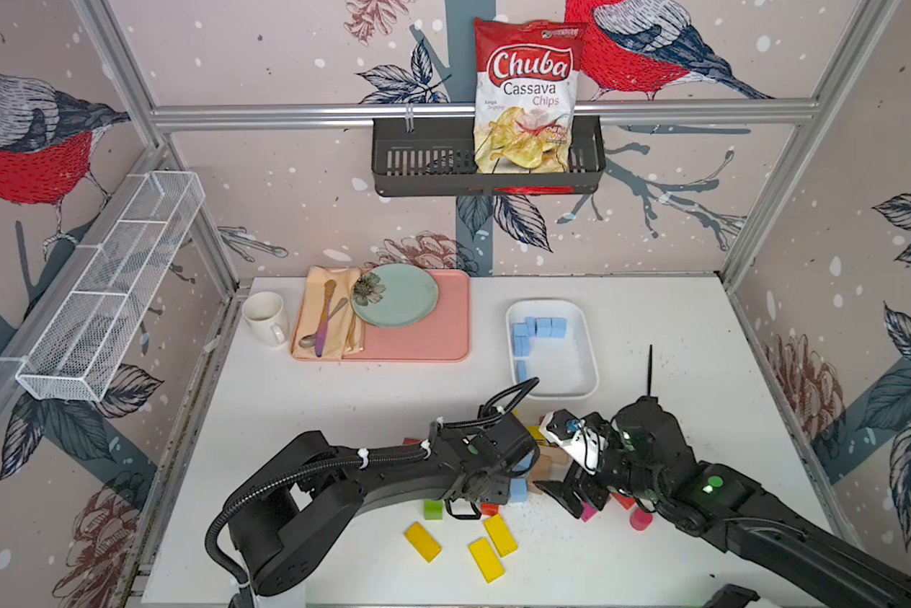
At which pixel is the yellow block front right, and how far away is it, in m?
(506, 543), 0.843 m
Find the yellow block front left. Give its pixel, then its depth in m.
(429, 550), 0.837 m
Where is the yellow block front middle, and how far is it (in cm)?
(489, 565), 82.6 cm
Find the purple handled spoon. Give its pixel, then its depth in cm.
(320, 340), 110.6 cm
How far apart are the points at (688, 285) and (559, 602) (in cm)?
79.5
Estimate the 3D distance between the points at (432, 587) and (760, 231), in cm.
98.5
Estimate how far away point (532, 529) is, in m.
0.861
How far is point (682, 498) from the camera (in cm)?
58.6
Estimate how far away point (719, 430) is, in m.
0.979
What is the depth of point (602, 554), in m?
0.836
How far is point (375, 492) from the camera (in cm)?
50.8
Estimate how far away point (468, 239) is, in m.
1.199
